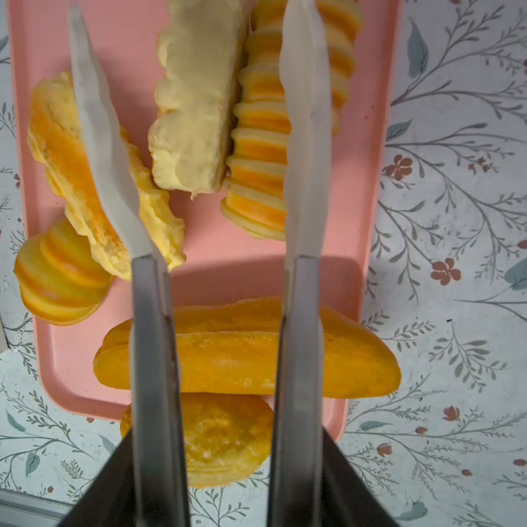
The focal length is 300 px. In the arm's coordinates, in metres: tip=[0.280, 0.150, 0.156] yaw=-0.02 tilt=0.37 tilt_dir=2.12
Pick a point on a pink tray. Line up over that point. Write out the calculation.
Pink tray: at (226, 257)
Where the gripper would land: (255, 318)
Offset right in the image ≈ -0.028 m
Offset up in the image ≈ 0.027 m
Image right, in the arm's axes = (cos(yaw), sin(yaw)) = (cos(-0.02), sin(-0.02)) = (1.000, -0.020)
Image up, in the arm's axes = (-sin(yaw), cos(yaw)) = (0.020, 1.000)
Move = offset right × image right + offset up × image up = -0.028 × (1.000, -0.020) + 0.027 × (0.020, 1.000) = (-0.027, 0.028) m
Goal = tip + move = (0.280, 0.150) + (-0.027, 0.028) = (0.253, 0.178) m
Length of the move = √((-0.027)² + 0.028²) = 0.039 m
Lined up to begin with (within 0.02 m)? 0.039 ≥ 0.02, so no
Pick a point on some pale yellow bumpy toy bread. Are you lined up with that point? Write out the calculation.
Pale yellow bumpy toy bread: at (200, 45)
Where the gripper would land: (255, 318)
Offset right in the image ≈ -0.029 m
Offset up in the image ≈ 0.140 m
Image right, in the arm's axes = (cos(yaw), sin(yaw)) = (cos(-0.02), sin(-0.02)) = (1.000, -0.020)
Image up, in the arm's axes = (-sin(yaw), cos(yaw)) = (0.020, 1.000)
Move = offset right × image right + offset up × image up = -0.029 × (1.000, -0.020) + 0.140 × (0.020, 1.000) = (-0.026, 0.141) m
Goal = tip + move = (0.280, 0.150) + (-0.026, 0.141) = (0.254, 0.291) m
Length of the move = √((-0.026)² + 0.141²) = 0.143 m
Lined up (within 0.02 m)? 0.143 ≥ 0.02, so no
